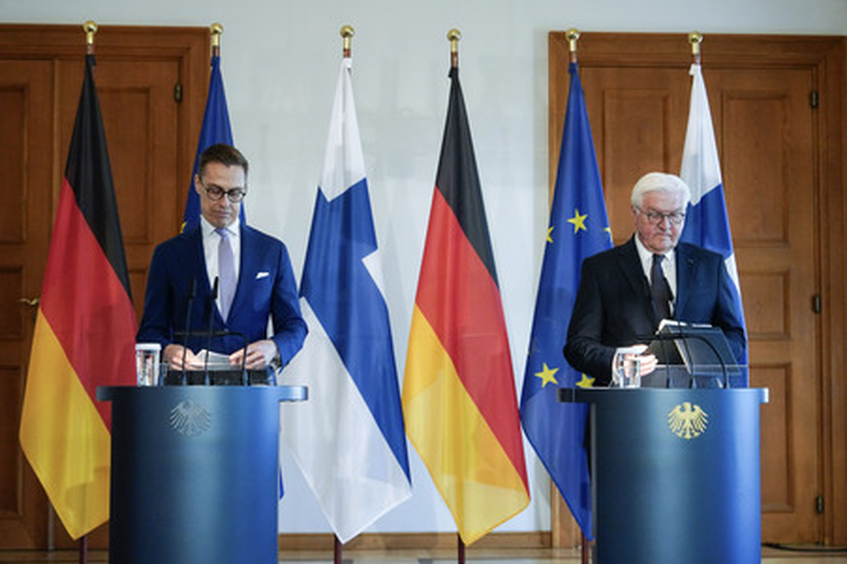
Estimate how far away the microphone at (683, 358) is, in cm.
407.5
